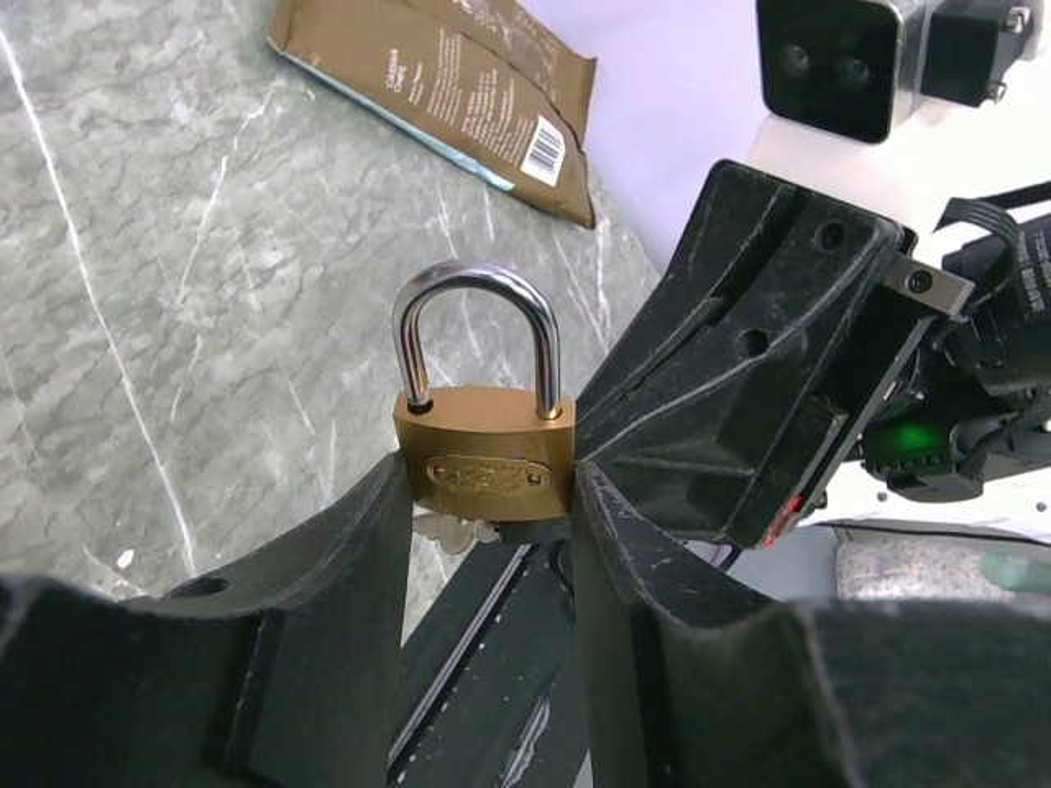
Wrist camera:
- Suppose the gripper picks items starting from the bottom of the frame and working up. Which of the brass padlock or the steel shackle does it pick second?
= the steel shackle
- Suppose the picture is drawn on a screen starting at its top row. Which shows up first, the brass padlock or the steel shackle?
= the steel shackle
